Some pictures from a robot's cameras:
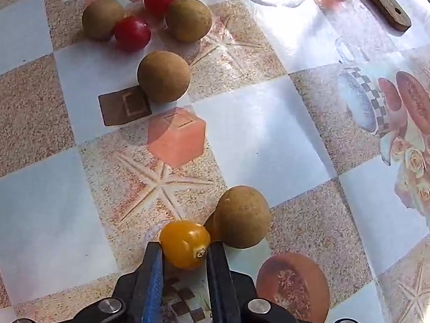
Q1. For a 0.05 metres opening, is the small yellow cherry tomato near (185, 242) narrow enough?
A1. yep

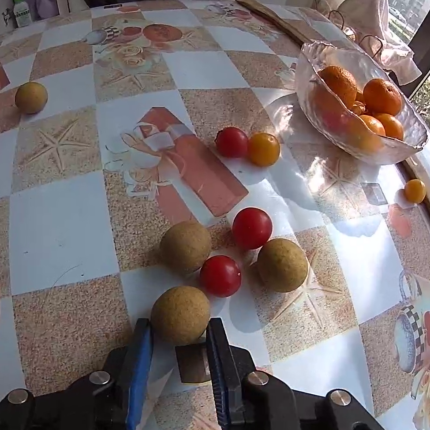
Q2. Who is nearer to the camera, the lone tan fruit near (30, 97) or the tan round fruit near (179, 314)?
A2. the tan round fruit

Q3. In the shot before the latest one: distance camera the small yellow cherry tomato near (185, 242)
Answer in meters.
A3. about 0.112 metres

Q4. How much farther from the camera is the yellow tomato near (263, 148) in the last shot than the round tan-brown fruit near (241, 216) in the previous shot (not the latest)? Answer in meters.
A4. 0.034 metres

